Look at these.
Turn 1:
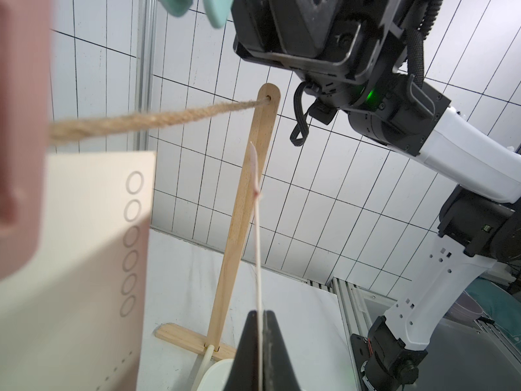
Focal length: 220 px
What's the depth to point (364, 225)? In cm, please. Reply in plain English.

Depth: 65.1 centimeters.

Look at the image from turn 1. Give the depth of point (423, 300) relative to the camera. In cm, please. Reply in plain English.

Somewhere near 37.7 centimeters.

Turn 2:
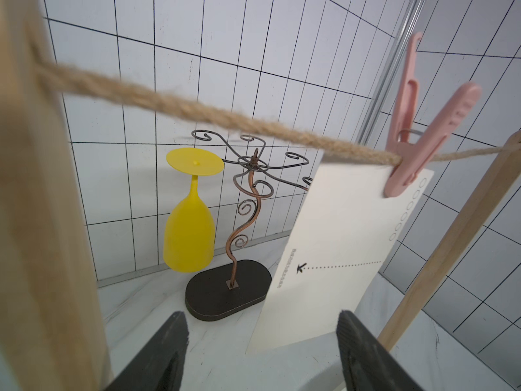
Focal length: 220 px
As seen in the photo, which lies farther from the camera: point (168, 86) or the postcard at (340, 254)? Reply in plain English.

Point (168, 86), it's more distant.

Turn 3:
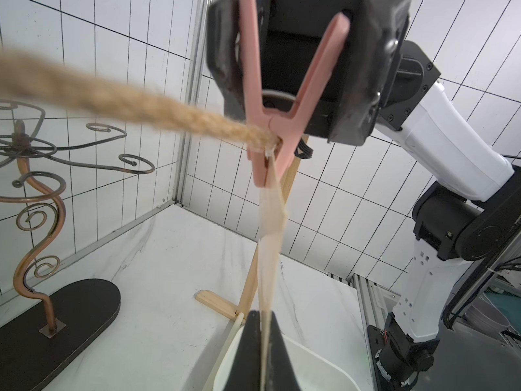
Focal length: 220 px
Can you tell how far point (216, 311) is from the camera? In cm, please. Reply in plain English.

Approximately 48.8 centimeters.

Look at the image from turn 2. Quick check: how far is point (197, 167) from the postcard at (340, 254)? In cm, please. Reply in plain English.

About 20.0 centimeters, straight-line.

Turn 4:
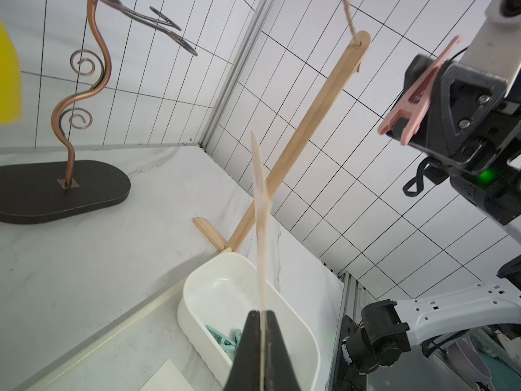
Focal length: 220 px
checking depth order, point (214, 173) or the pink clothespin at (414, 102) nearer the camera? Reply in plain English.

That would be the pink clothespin at (414, 102).

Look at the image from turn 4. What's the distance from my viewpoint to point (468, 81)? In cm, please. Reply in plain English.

Roughly 18.0 centimeters from the viewpoint.

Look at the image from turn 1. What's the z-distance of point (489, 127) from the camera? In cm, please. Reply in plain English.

53.1 centimeters or so.

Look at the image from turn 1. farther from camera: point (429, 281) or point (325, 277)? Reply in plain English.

That would be point (325, 277).

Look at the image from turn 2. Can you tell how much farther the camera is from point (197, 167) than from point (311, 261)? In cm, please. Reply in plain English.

Something like 13.8 centimeters.

